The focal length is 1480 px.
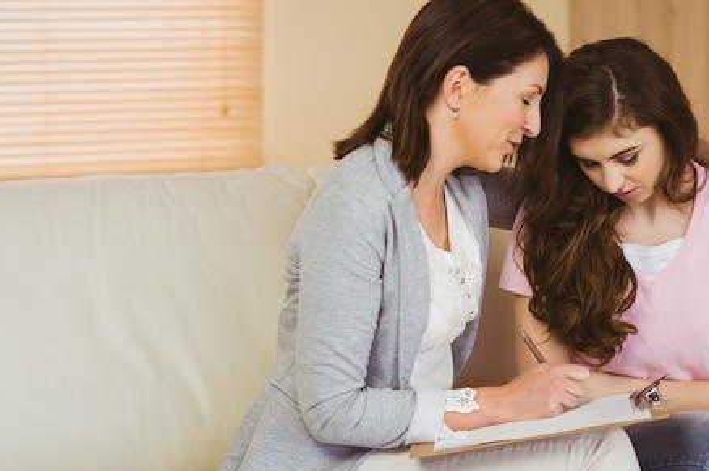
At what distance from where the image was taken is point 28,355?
8.68ft

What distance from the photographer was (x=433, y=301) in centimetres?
237

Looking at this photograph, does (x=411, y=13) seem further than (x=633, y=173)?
Yes

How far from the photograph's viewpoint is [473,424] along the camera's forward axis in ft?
7.30

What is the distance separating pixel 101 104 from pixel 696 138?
5.73 ft

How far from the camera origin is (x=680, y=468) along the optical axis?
236 cm

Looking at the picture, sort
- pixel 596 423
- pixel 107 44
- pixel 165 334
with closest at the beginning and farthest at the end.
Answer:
pixel 596 423
pixel 165 334
pixel 107 44

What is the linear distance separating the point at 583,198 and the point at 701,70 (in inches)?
71.5

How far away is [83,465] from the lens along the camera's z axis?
2.65 metres

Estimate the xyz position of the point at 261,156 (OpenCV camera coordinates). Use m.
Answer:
(-0.24, -0.21, 3.91)

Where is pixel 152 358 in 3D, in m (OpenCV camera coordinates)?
(-0.37, 0.23, 2.73)

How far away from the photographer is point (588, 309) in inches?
100

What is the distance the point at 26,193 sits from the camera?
2.80m

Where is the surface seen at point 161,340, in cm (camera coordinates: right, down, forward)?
(-36, 19, 274)

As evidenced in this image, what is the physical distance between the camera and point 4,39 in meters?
3.69

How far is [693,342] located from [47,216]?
47.0 inches

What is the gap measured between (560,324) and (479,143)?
0.43m

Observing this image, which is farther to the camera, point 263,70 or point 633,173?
point 263,70

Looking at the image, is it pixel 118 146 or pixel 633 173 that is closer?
pixel 633 173

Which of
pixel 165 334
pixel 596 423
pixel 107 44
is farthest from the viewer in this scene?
pixel 107 44

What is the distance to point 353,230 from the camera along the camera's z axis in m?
2.24

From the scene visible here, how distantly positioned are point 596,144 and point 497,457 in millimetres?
574

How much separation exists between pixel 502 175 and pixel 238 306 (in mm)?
555
